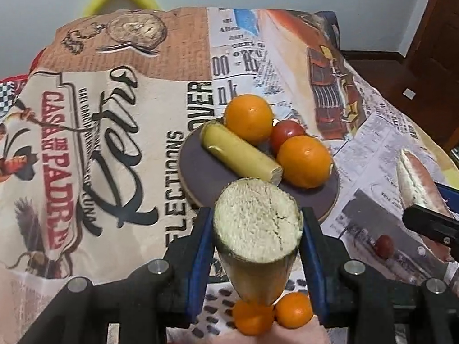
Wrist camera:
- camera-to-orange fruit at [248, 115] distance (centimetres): 32.8
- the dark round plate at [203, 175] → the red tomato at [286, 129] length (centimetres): 11.8
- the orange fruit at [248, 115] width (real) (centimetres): 6.1
